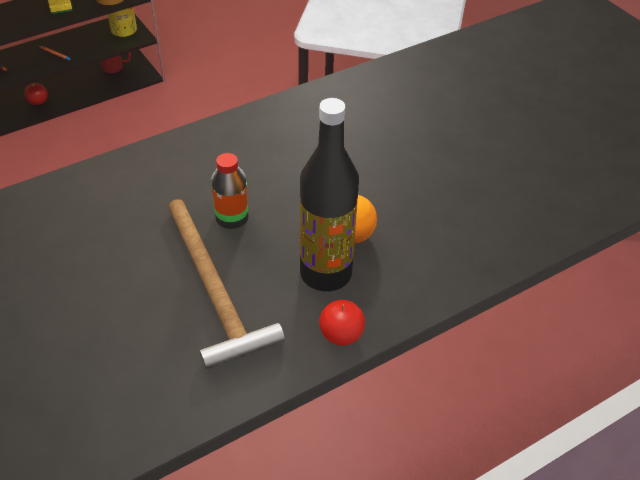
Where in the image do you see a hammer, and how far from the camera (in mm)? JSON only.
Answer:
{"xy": [220, 300], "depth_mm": 1094}

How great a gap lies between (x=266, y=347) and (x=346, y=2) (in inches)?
58.36

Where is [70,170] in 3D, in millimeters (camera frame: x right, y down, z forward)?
(-405, -113, 1301)

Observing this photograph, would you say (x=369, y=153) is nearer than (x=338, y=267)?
No

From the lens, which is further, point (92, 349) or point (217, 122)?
point (217, 122)

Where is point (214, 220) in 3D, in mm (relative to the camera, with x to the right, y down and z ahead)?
(-162, -30, 1232)

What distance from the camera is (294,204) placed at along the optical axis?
1.258 metres

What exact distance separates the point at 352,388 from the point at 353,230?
3.132ft

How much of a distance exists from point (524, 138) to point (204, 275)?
0.615m

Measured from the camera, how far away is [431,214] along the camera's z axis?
1249 millimetres

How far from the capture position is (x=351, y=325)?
1042mm

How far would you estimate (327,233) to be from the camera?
105.2 centimetres

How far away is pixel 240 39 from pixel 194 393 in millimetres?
2156

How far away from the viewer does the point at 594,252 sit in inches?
48.46

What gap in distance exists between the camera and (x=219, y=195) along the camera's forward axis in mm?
1172

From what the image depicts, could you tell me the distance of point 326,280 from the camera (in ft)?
3.684

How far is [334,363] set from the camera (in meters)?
1.059
